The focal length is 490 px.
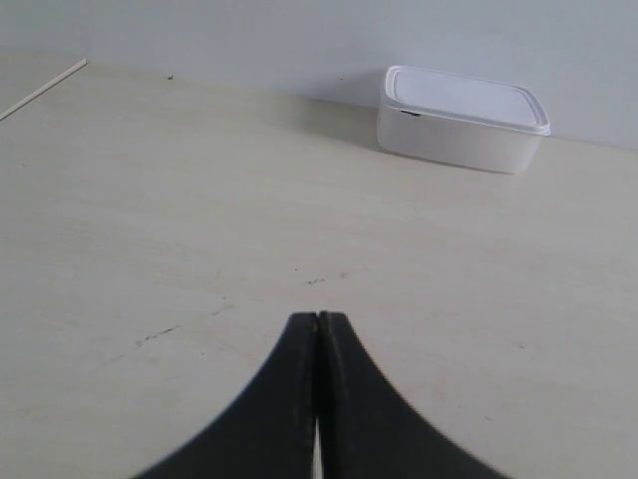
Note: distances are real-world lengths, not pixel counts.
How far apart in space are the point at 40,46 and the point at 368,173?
0.487 m

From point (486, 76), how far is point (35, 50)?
0.600 meters

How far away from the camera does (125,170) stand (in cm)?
47.1

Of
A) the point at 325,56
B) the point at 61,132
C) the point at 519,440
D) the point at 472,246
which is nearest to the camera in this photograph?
the point at 519,440

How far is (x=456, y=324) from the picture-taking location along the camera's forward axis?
361 mm

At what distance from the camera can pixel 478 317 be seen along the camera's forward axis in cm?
37.0

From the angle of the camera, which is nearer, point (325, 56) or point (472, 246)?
point (472, 246)

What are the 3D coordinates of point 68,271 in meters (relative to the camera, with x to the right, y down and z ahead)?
(-0.179, 0.039, 0.357)

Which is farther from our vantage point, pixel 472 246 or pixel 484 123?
pixel 484 123

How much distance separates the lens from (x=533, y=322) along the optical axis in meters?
0.373

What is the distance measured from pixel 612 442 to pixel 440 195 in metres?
0.265

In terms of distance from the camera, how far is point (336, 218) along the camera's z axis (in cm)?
45.0

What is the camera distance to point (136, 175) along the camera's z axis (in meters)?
0.467

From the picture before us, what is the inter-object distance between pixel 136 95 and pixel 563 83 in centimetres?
52.7

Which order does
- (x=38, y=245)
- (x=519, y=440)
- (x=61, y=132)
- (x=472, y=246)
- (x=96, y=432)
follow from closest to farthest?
1. (x=96, y=432)
2. (x=519, y=440)
3. (x=38, y=245)
4. (x=472, y=246)
5. (x=61, y=132)

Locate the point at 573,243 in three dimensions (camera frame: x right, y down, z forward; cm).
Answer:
(24.0, 2.5, 46.3)

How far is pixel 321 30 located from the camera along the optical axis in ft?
2.000

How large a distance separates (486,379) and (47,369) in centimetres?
27.3

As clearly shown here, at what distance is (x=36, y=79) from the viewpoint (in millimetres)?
605

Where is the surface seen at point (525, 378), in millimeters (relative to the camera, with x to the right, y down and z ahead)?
(139, 107, 329)

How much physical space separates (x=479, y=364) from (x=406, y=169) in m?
0.257

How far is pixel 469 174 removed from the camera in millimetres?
549

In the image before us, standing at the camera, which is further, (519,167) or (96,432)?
(519,167)
